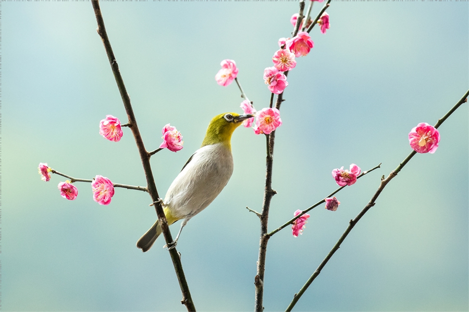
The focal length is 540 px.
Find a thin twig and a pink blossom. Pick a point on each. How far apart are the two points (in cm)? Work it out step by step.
Thin twig: at (317, 204), depth ≈ 37.0 cm
Pink blossom: at (424, 138), depth ≈ 35.4 cm
Offset across the image ≈ 8.1 cm
Depth offset = 37.0 - 35.4 = 1.6 cm
Total distance = √(offset across the image² + depth offset²) = √(8.1² + 1.6²) = 8.3 cm
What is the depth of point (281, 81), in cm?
36.7
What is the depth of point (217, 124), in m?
0.471
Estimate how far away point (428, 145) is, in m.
0.353
